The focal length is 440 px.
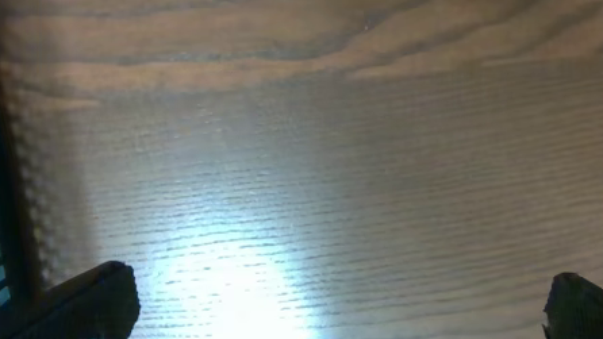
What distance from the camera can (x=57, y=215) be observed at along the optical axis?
26.6 centimetres

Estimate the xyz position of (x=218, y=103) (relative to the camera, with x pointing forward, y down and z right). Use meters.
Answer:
(0.248, -0.037, -0.046)

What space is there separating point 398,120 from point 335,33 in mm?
60

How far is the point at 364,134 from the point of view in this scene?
247 millimetres

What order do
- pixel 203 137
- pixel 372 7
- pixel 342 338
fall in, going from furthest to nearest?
pixel 342 338
pixel 203 137
pixel 372 7

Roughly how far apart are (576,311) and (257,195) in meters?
0.193

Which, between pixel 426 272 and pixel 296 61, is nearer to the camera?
pixel 296 61

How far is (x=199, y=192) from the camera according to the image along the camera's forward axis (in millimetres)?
259

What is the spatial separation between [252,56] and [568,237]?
0.705 feet

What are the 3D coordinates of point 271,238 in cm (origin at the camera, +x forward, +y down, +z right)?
(26.3, 4.0, -1.7)

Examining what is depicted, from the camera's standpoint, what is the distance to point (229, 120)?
249 mm

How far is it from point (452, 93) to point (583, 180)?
0.095 meters

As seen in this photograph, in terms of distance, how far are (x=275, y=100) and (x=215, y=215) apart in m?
0.075

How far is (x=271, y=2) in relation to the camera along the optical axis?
0.234 meters

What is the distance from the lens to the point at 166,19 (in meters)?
0.239

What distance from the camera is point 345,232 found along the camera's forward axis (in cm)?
26.0

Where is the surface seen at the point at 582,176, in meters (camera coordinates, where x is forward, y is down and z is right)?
(0.245, 0.004, 0.166)

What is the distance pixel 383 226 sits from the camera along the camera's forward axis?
0.258 m

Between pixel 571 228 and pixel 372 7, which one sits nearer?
pixel 372 7

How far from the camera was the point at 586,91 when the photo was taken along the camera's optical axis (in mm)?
235

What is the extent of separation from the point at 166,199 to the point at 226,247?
1.75 inches

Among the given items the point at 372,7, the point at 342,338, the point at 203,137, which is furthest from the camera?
the point at 342,338
